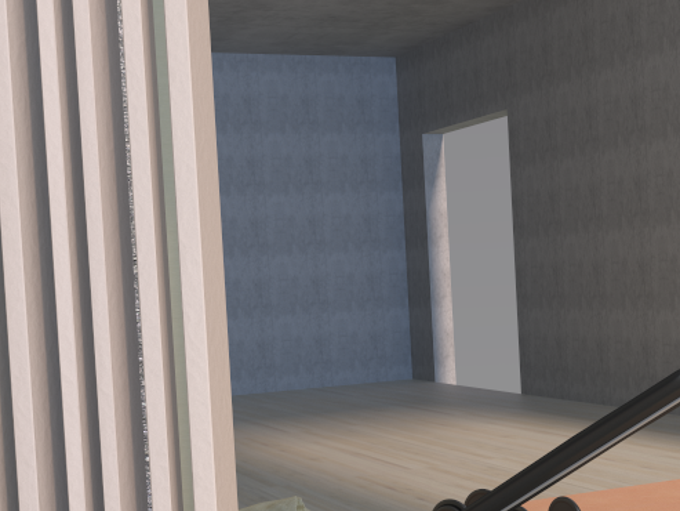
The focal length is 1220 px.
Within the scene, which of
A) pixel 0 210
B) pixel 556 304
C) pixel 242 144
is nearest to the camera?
pixel 0 210

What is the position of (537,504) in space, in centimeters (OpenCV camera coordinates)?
(76, 96, 465)

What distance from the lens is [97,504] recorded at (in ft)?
2.77

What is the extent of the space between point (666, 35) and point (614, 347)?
1952 millimetres

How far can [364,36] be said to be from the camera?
31.5 ft

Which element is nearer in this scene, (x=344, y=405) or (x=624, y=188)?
(x=624, y=188)

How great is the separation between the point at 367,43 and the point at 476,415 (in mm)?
3561

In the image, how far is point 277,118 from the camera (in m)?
10.2

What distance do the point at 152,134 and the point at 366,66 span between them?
976 centimetres

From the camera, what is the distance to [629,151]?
7.43 metres

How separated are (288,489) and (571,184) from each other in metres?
3.55

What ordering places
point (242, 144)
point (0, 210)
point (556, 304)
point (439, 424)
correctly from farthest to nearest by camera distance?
point (242, 144) → point (556, 304) → point (439, 424) → point (0, 210)

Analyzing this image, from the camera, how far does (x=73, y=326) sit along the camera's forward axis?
814mm

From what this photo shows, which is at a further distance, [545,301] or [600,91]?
[545,301]

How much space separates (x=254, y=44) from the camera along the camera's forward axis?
384 inches

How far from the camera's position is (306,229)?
33.6ft

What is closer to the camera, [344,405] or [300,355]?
[344,405]

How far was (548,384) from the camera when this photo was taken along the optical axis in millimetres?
8423

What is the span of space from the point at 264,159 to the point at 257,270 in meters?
0.91

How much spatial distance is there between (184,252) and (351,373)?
9.54m

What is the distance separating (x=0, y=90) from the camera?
0.81 meters

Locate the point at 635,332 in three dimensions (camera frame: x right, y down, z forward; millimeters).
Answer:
(1818, 471, 7439)

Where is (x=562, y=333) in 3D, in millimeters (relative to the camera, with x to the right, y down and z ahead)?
(1509, 529, 8229)
